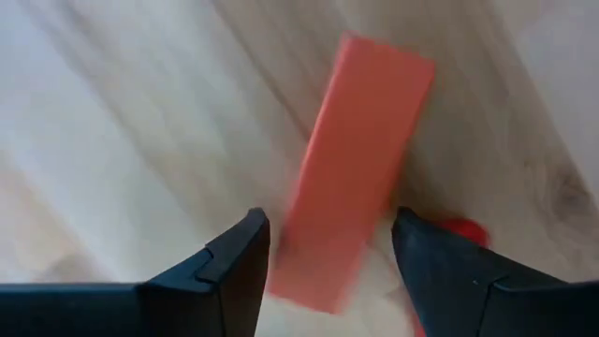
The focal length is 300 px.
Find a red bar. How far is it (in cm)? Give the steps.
Position in the image: (356, 168)
Edges: (309, 308), (390, 47)
Size in the image = sqrt((390 - 309)^2 + (308 - 47)^2) = 273 px
Physical size ≈ 9.3 cm
Depth = focal length * physical size / size in the image = 300 * 9.3 / 273 = 10.2 cm
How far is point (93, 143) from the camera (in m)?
0.112
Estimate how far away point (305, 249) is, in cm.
10.6
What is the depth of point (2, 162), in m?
0.114
